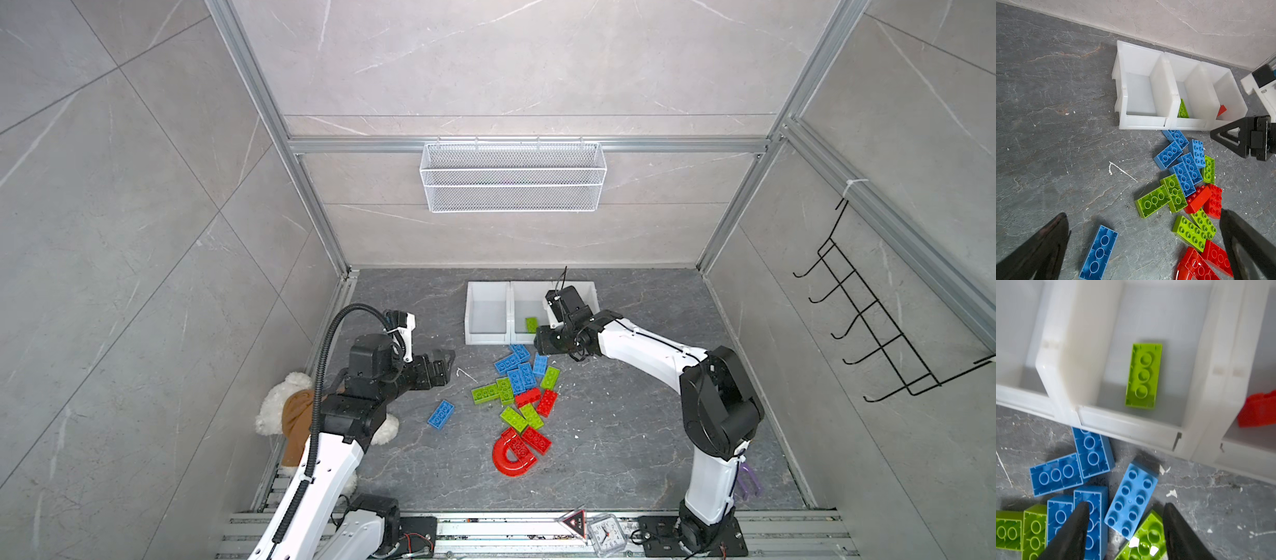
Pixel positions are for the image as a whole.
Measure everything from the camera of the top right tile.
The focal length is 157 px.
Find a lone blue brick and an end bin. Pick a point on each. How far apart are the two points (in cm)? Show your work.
Lone blue brick: at (1099, 252), depth ≈ 23.9 cm
End bin: at (1236, 97), depth ≈ 46.4 cm
Difference in the image plane ≈ 43.3 cm
Depth difference = 46.4 - 23.9 = 22.5 cm
Straight-line distance = √(difference in the image plane² + depth difference²) = √(43.3² + 22.5²) = 48.8 cm
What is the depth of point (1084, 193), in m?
0.28
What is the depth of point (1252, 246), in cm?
6.9
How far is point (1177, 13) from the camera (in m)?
0.49
